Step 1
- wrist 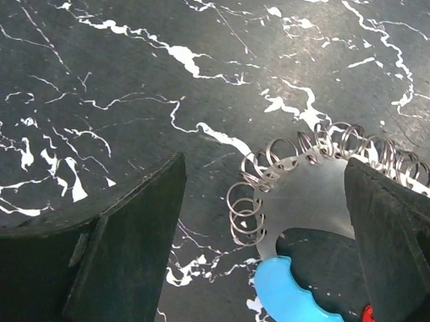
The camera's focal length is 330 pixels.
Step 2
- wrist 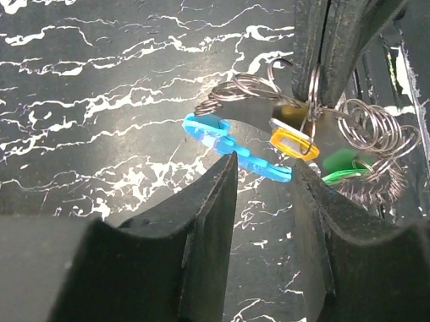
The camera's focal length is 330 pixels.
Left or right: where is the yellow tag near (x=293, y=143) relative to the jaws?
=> Right
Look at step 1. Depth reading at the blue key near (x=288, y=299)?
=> About 20.8cm
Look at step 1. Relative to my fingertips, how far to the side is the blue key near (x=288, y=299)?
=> 1.7cm to the right
